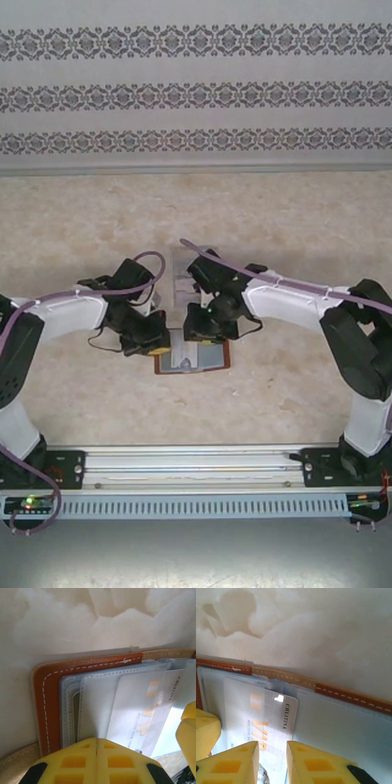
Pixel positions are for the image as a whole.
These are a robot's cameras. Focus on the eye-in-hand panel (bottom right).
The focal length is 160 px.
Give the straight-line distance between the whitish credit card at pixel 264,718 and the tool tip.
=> The whitish credit card at pixel 264,718 is 2 cm away.
